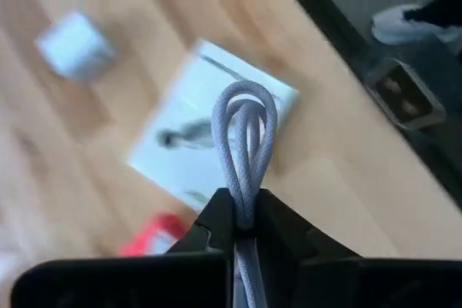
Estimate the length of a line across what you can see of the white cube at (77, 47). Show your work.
True size: about 4.8 cm
Edges: (53, 68), (99, 30)
Apparent size = sqrt((99 - 53)^2 + (68 - 30)^2) = 60 px
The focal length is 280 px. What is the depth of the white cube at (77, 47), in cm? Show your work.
Distance from the camera = focal length * true size / apparent size = 280 * 4.8 / 60 = 22.4 cm
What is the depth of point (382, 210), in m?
0.204
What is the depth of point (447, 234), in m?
0.196
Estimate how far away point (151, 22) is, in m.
0.245
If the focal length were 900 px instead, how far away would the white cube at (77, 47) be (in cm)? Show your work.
Distance from the camera = focal length * true size / apparent size = 900 * 4.8 / 60 = 72.0 cm
